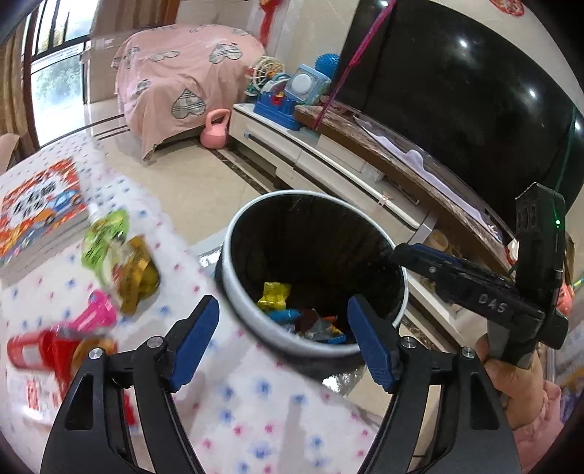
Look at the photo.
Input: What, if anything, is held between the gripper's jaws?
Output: Nothing
Input: between the pink kettlebell near (215,131) and the white-rimmed trash bin near (234,284) which is further from camera
Output: The pink kettlebell.
Input: Do you think the spot at (150,270) or the dotted tablecloth near (256,430) is closer to the camera?
Output: The dotted tablecloth near (256,430).
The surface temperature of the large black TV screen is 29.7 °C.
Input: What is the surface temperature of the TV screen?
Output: 29.7 °C
Input: which is nearer, the yellow wrapper near (274,294) or the point near (285,314)
Output: The point near (285,314).
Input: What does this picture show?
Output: A black gripper reaches over a table with a patterned white cloth, where a black-lined bin holds a few colourful wrappers and other small items lie nearby, with a TV and a pink-covered piece of furniture in the room behind.
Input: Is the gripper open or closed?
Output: The gripper is open.
